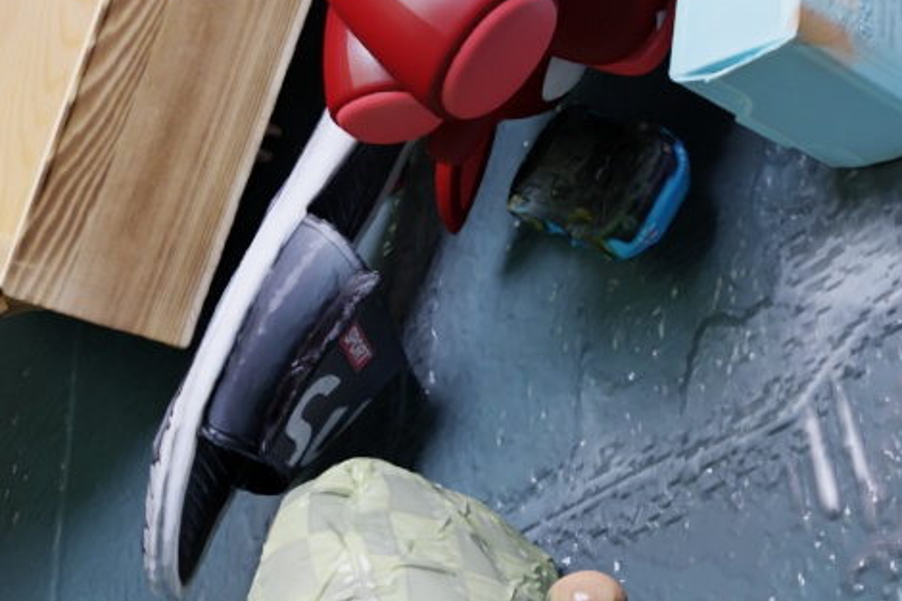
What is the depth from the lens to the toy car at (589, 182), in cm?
61.1
